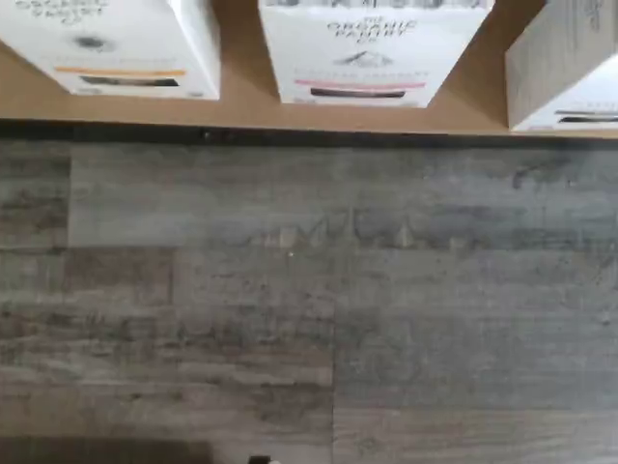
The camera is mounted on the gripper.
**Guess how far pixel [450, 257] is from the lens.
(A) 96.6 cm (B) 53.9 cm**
(B) 53.9 cm

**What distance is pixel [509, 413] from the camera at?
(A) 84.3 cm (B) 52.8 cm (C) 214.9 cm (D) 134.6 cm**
(B) 52.8 cm

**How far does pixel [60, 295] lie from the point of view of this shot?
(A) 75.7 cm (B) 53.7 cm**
(B) 53.7 cm

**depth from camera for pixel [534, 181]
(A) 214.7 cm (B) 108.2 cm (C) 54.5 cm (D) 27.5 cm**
(C) 54.5 cm

